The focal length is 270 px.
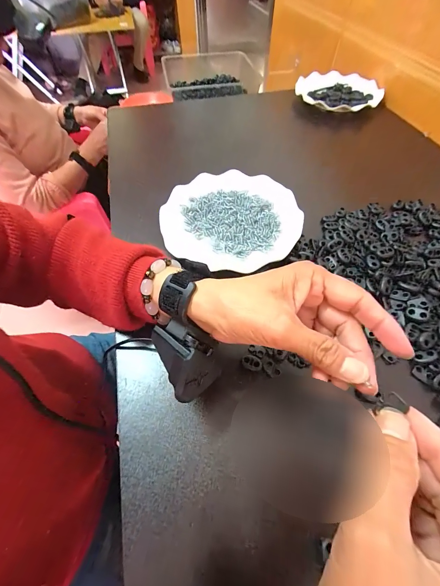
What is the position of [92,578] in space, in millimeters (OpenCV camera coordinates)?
(-153, 343, 353)

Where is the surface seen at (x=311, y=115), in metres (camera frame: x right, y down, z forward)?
(0.193, -0.374, 0.548)

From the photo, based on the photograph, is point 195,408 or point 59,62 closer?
point 195,408

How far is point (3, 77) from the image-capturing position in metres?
0.670

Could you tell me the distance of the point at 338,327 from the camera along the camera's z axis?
19.2 centimetres

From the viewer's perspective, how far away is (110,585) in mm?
353

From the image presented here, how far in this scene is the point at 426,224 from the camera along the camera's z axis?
1.163 ft

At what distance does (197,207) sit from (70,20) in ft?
7.486

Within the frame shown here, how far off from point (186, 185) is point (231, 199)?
0.224ft

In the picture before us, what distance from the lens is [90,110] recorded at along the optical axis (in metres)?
0.805

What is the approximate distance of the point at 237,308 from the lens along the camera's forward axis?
18.1 centimetres

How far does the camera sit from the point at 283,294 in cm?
18.5

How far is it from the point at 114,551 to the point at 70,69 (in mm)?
2775

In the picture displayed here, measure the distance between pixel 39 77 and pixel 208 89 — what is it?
195.7cm

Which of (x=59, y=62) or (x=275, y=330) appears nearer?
(x=275, y=330)

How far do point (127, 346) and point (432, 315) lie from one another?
312mm

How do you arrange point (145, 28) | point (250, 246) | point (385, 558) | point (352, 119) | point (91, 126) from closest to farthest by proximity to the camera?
point (385, 558), point (250, 246), point (352, 119), point (91, 126), point (145, 28)

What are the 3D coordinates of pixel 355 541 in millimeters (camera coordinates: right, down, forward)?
(52, 95, 111)

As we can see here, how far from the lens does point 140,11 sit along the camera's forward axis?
185.9 centimetres

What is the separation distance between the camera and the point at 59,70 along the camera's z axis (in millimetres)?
1999

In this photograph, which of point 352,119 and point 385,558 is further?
point 352,119

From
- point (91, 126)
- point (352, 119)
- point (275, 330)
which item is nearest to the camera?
point (275, 330)

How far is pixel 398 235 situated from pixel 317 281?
238mm
